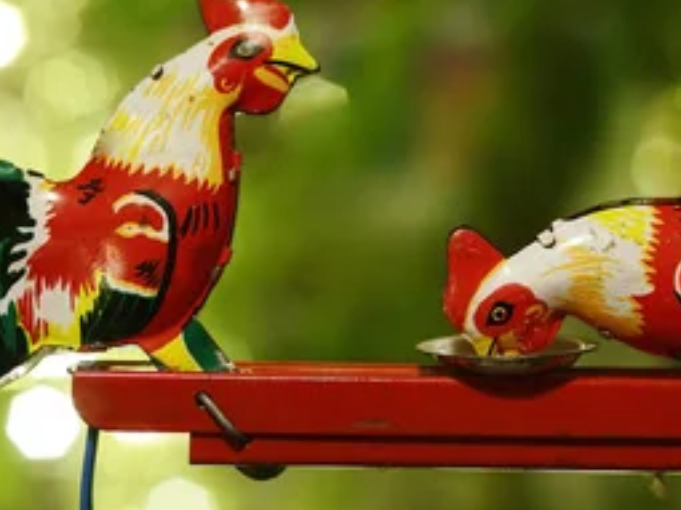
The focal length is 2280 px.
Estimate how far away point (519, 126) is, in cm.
38.0
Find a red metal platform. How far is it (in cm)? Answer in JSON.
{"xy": [522, 420], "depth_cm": 30.2}
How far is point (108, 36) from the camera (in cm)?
38.9
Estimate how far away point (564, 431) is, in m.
0.302
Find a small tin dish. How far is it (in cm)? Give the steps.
Location: (503, 364)
Edges: (420, 348), (594, 348)
Size in pixels = 594 − 420 = 174 px
Actual size ≈ 2.3 cm
Depth = focal length × actual size ÷ size in pixels = 2280 × 2.3 ÷ 174 = 30.1 cm
